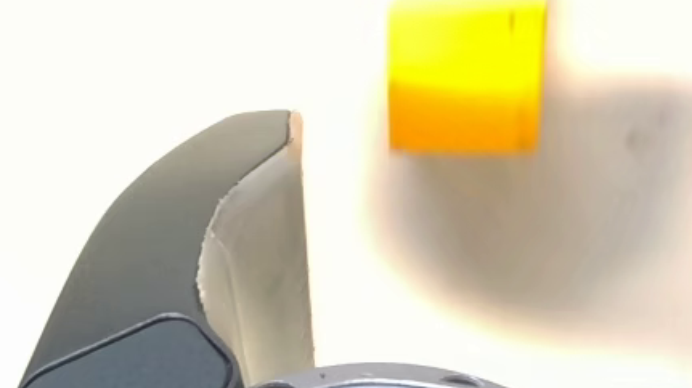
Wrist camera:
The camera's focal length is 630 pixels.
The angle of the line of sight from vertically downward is 28°.
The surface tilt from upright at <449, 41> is 88°.
